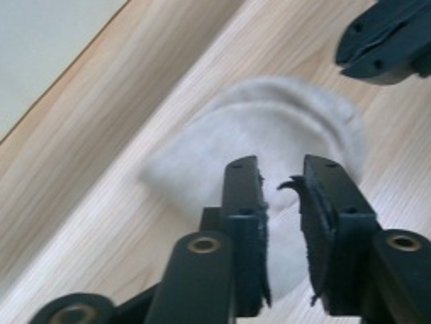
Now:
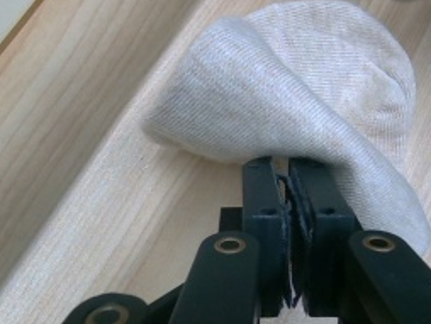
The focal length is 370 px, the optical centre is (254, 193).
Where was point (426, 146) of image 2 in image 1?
[380, 160]
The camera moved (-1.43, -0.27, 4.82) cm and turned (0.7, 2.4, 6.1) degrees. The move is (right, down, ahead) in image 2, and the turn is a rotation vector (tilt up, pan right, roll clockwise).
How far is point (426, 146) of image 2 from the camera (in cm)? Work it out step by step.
Same point in image 1: (380, 160)
Lens distortion: small
Corrected for the turn = (380, 160) rotated by (-0.7, -2.4, -6.1) degrees = (359, 153)
Parallax in x = 359 - 426 = -67 px
Pixels from centre = 359 - 254 = 105 px
Depth = (focal length · move right - pixels from centre · move ahead) / parallax = (370 · (-1.43) - 105 · 4.82) / (-67) = (-529.1 - 506.1) / (-67) = -1035.2 / (-67) = 15.5 cm
